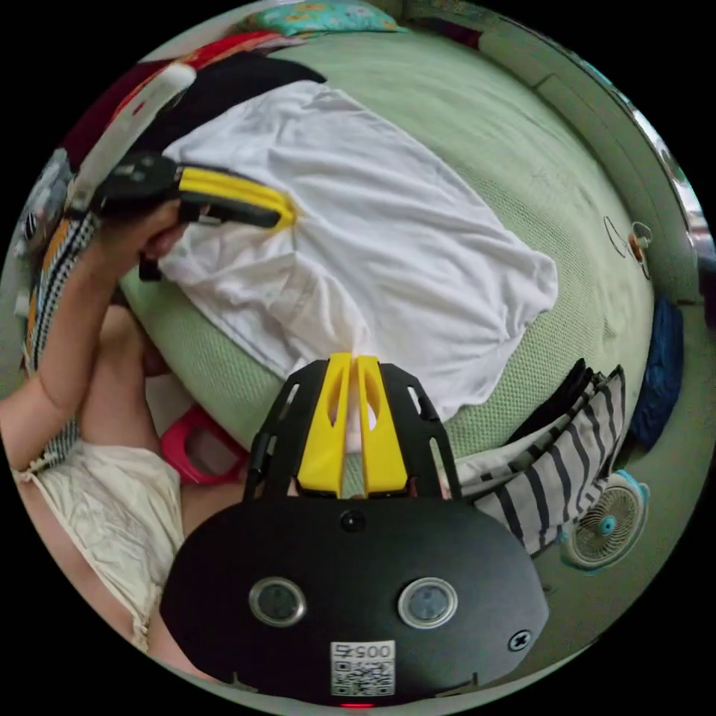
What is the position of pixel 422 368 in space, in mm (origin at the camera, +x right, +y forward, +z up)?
(82, 261, -8)

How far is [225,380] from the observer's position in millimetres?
274

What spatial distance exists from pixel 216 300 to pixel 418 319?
10.77 inches

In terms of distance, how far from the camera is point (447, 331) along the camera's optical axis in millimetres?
252

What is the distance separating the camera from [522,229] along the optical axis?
25.3 centimetres

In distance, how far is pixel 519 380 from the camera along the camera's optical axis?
0.953 ft

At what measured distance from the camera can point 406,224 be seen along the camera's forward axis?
0.781 feet

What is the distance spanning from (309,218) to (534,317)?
0.36 m

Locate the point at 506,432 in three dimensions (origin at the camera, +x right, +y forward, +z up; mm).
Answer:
(267, 309, -127)

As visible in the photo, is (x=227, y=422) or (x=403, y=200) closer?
(x=403, y=200)

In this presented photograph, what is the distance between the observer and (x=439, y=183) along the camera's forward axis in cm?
22.8

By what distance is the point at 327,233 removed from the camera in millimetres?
223

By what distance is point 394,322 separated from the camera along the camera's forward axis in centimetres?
25.2

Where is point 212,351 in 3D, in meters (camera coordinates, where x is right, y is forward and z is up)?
(-0.216, 0.262, 0.015)

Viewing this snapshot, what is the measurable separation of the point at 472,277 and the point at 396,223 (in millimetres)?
126

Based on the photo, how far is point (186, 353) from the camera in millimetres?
267

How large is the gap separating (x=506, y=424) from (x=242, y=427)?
17.74 inches

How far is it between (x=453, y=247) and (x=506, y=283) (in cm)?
9.9

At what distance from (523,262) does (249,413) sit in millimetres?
485
